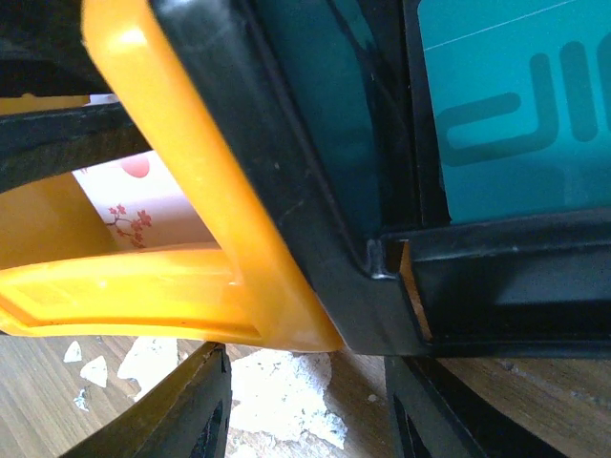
(1) Range to pixel <29, 213>? A rough figure will do. Reply in plain English.
Solution: Close to 12cm.
(2) Range to pixel <78, 309>? A rough figure will do. Reply in plain English.
Solution: Close to 11cm.
(3) Range to pixel <206, 416>? A rough figure will do. Reply in plain English.
Solution: Close to 8cm.
(4) Range to pixel <421, 442>? A rough figure will do. Reply in plain English.
Solution: Close to 8cm.
(5) Range to pixel <589, 440>? A rough figure will do. Reply in plain English.
Solution: Close to 8cm.
(6) Range to pixel <120, 239>? A rough figure will do. Reply in plain English.
Solution: Close to 14cm.
(7) So how far away from us is pixel <52, 136> in this picture? A rough figure will do. Reply in plain English.
Solution: That's 7cm.
(8) Pixel <78, 309> from pixel <52, 136>, distance? A rough figure will do. Reply in plain English.
Solution: Around 6cm.
